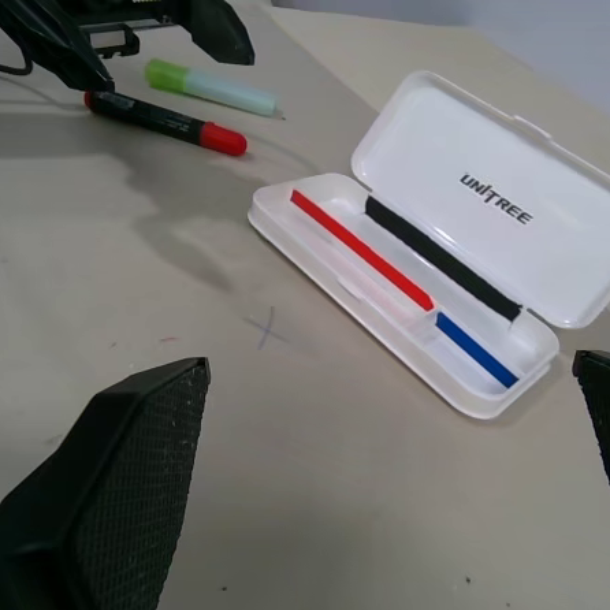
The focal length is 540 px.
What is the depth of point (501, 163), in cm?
30.9
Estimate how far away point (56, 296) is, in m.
0.259
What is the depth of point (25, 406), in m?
0.216
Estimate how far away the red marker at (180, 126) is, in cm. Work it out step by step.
Physical size ≈ 11.3 cm
Opposite edges: (85, 97), (245, 146)
Size in the image = √((245 − 85)² + (146 − 97)²) = 167 px
Distance from the camera = focal length × physical size / size in the image = 540 × 11.3 / 167 = 36.5 cm
